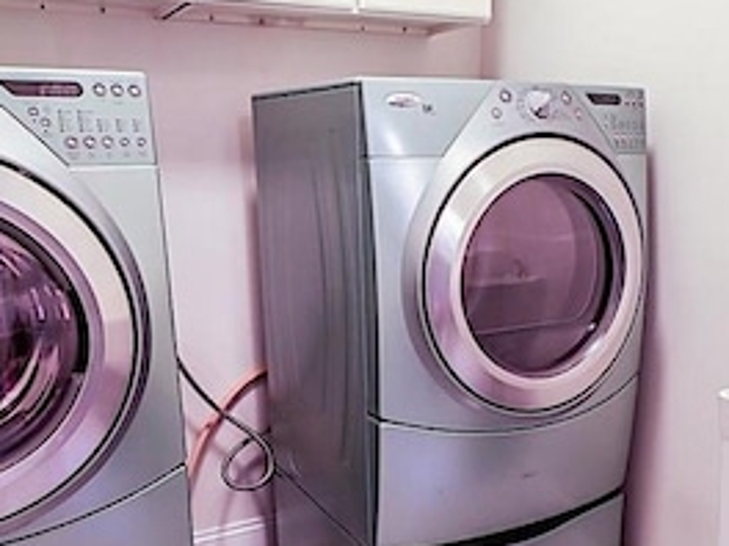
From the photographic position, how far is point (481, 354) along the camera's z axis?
62.9 inches

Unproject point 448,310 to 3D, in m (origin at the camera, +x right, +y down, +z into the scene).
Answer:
(0.16, 0.07, 1.55)

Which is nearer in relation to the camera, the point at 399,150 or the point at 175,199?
the point at 399,150

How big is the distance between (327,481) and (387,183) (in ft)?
2.29

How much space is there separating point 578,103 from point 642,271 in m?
0.37

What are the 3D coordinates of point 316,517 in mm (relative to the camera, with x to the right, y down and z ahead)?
(-108, 568, 1934)

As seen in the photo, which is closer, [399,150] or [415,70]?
[399,150]

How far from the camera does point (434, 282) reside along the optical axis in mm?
1539

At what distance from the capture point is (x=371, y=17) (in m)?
2.07

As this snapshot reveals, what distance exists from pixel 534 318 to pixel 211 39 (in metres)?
1.04

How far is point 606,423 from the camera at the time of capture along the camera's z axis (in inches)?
70.9

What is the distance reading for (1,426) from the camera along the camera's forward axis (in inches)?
51.5

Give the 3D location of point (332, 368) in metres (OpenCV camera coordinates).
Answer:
(-0.06, 0.20, 1.76)

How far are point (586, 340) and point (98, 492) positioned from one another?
3.28ft

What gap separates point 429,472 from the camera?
5.33ft

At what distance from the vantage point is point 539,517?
176 cm

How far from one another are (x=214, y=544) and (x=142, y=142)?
4.52ft

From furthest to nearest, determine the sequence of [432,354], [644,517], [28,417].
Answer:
[644,517], [432,354], [28,417]

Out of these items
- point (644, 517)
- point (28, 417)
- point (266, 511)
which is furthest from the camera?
point (266, 511)

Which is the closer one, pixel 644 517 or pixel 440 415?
pixel 440 415

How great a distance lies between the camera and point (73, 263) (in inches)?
49.8

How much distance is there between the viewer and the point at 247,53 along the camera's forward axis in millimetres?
2203

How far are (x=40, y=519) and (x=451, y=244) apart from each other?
0.81 metres
